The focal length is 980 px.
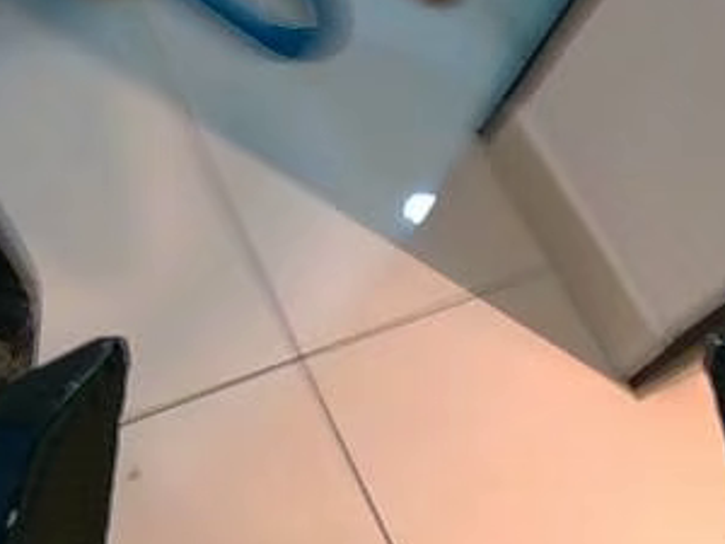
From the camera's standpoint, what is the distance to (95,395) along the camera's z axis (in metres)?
0.097

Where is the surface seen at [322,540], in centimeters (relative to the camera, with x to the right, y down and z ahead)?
(-3.9, 25.5, 92.9)

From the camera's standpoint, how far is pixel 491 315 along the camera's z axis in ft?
3.631

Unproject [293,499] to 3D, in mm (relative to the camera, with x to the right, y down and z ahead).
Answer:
(-67, 218, 938)

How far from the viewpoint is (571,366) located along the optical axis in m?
1.111

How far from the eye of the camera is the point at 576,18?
1.020 metres

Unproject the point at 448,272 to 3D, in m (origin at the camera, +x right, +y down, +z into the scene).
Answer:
(0.097, -0.001, 1.115)

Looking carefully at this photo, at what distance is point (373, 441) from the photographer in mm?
990

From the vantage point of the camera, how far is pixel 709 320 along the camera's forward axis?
39.69 inches

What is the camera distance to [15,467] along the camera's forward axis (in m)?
0.080

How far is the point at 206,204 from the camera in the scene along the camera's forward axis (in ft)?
3.450

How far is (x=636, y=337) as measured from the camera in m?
1.104
